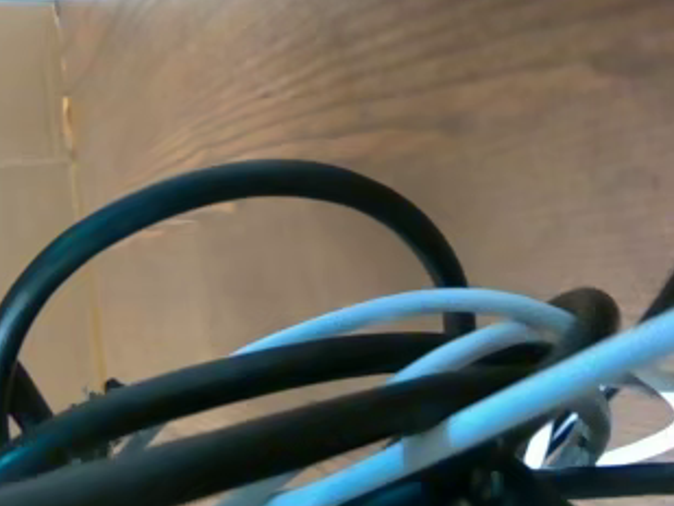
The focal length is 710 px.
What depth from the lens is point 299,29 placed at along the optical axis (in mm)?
406

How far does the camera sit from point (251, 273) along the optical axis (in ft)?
1.631

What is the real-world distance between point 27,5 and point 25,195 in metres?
0.246

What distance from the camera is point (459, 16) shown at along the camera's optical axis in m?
0.305

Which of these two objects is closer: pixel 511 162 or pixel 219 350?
pixel 511 162

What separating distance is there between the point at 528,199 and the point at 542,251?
0.83 inches

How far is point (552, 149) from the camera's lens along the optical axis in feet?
0.910

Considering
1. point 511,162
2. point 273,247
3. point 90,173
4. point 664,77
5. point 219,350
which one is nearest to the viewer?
point 664,77

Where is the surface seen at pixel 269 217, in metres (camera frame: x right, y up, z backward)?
(-0.045, 0.024, -0.465)

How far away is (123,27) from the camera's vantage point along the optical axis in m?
0.662

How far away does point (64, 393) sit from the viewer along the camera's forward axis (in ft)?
2.813

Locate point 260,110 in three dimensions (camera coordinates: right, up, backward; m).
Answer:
(-0.050, 0.093, -0.455)

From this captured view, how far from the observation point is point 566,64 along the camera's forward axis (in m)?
0.266

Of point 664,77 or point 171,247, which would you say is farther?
point 171,247

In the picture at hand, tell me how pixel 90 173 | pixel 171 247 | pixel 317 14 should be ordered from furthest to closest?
1. pixel 90 173
2. pixel 171 247
3. pixel 317 14

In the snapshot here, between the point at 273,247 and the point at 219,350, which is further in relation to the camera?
the point at 219,350

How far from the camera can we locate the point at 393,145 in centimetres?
35.2

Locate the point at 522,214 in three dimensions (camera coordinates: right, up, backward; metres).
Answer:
(0.073, 0.016, -0.294)

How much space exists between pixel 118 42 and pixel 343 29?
1.256 ft

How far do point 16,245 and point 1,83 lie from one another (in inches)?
8.06

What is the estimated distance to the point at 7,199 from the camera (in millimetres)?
833

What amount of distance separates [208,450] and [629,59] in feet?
0.736

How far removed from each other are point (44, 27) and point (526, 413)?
3.042 feet
